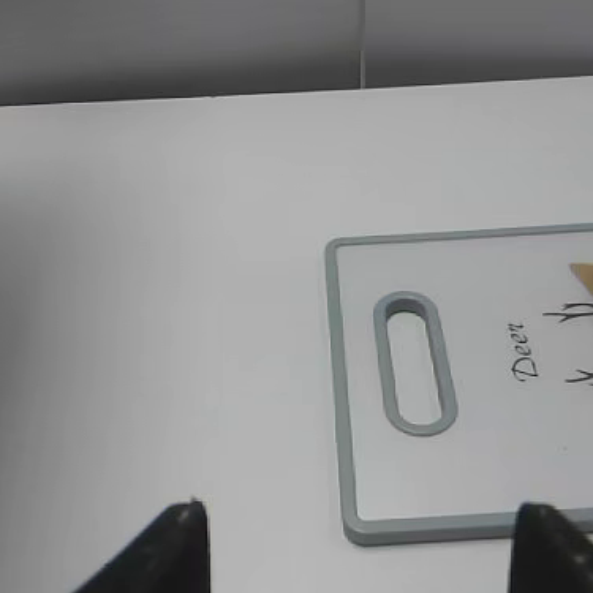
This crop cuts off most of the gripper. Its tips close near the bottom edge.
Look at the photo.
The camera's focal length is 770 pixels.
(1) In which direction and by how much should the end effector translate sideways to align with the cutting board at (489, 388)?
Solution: Right by 7.9 cm
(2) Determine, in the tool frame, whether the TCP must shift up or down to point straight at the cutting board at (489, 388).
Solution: Down
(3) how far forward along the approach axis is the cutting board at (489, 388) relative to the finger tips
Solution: Roughly 30.9 cm
